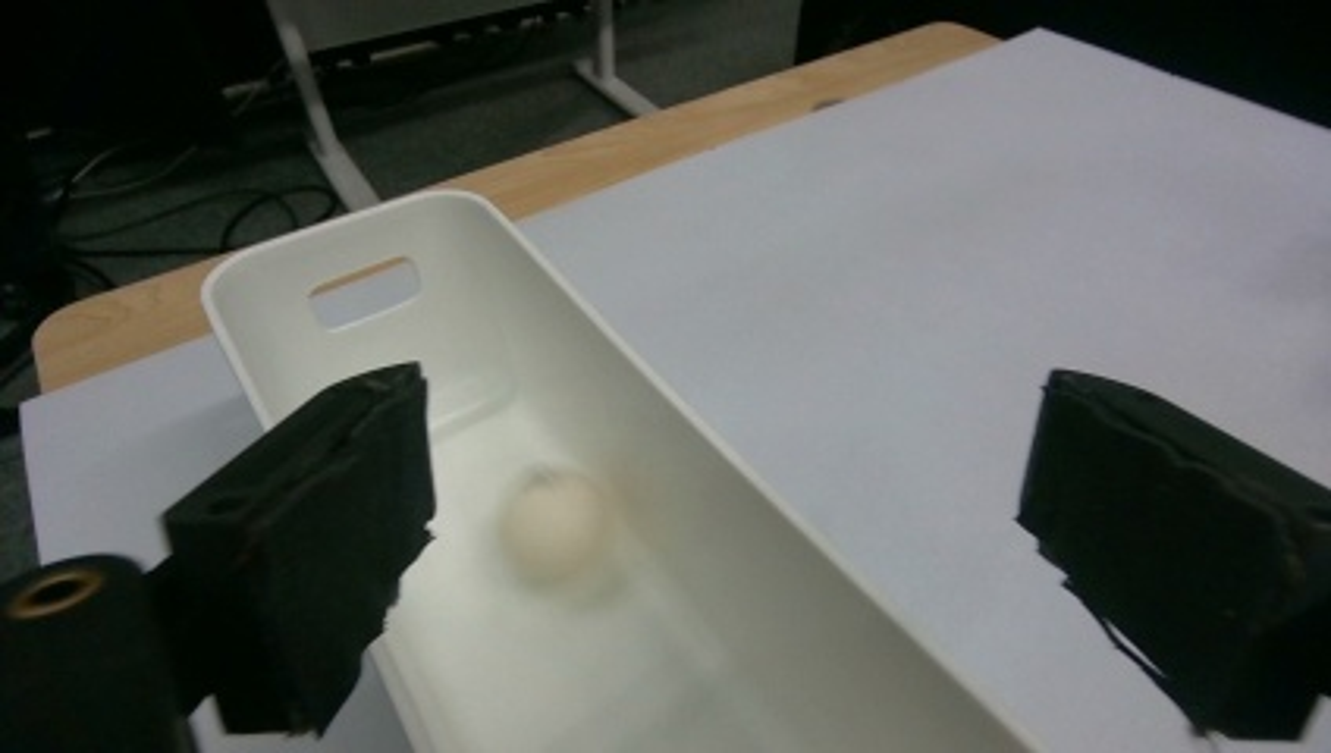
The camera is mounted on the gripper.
Question: Estimate how far from the lens the blurred pale ball is.
Answer: About 250 millimetres

Question: What's the blurred pale ball's width?
Answer: About 41 millimetres

